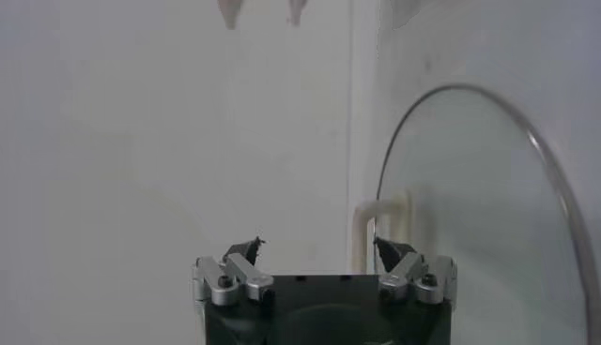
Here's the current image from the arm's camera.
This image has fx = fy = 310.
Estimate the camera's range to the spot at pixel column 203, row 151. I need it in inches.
About 22.6 in.
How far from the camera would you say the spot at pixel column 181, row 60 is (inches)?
About 22.4 in.
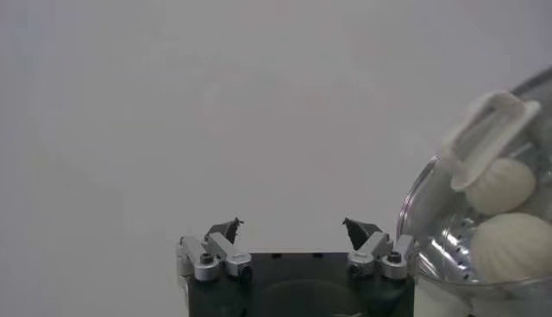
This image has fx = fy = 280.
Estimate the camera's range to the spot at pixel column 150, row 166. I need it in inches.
About 24.2 in.
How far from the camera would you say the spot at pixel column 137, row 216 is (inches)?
About 24.4 in.
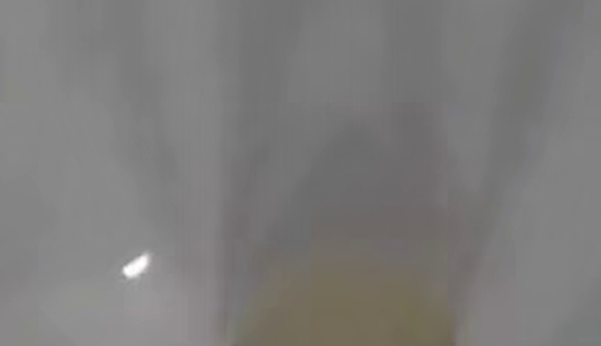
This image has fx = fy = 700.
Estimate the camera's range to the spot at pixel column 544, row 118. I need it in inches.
About 9.7 in.
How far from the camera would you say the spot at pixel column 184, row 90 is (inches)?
About 9.2 in.
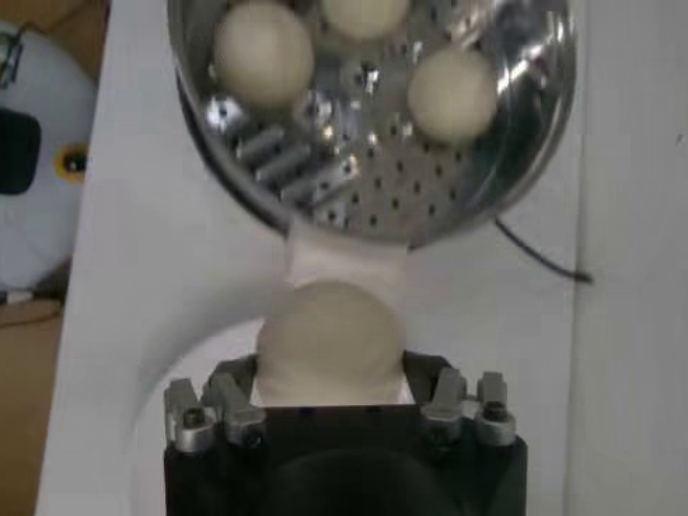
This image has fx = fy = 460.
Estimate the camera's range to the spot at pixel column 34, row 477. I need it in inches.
About 41.8 in.
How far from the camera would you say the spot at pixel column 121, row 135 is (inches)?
About 19.0 in.
